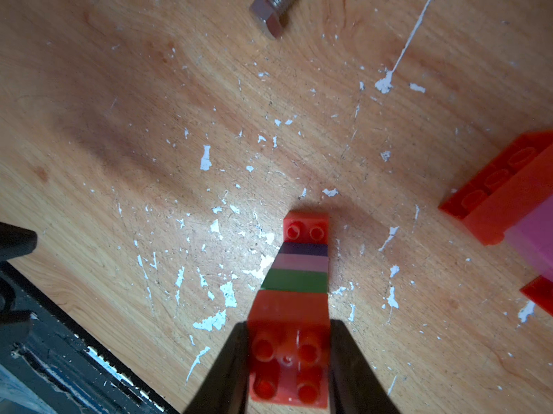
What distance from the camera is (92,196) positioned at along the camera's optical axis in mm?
225

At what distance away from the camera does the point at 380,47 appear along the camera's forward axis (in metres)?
0.146

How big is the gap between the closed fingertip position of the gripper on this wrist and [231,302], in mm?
127

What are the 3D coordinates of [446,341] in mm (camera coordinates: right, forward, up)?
(129, 171, -95)

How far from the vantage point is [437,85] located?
14.2 centimetres

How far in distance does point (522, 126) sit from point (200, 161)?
8.78 inches

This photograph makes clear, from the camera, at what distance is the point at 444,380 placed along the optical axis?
17.7cm

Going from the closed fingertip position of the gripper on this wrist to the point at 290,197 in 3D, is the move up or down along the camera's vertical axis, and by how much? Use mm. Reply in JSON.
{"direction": "up", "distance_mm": 56}

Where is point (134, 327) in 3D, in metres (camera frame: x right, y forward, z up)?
(-0.141, 0.244, -0.113)

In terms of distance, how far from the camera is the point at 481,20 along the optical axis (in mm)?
131

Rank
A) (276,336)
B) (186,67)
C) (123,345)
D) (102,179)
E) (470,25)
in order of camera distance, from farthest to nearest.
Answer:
(123,345)
(102,179)
(186,67)
(470,25)
(276,336)

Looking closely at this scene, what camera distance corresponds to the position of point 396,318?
0.177 metres

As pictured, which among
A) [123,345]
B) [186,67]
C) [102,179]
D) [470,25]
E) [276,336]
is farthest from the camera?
[123,345]

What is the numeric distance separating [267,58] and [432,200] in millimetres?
149

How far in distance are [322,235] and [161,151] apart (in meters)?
0.147

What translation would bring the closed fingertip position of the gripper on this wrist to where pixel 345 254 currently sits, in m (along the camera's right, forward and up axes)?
(0.047, 0.081, 0.014)

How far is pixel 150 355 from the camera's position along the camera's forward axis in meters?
0.246

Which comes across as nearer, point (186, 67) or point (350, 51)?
point (350, 51)

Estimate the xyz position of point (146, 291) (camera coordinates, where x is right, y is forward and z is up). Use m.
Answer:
(-0.124, 0.231, -0.075)

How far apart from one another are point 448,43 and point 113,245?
30.6 cm

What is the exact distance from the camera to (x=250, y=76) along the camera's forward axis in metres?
0.169

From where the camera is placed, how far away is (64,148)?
22.2cm

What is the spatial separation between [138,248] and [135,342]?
0.317 ft

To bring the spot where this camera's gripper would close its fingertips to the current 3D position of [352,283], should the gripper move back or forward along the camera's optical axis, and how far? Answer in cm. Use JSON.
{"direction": "forward", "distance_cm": 8.5}

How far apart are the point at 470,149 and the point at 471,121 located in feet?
0.055

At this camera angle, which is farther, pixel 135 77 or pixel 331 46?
pixel 135 77

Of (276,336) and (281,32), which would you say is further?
(281,32)
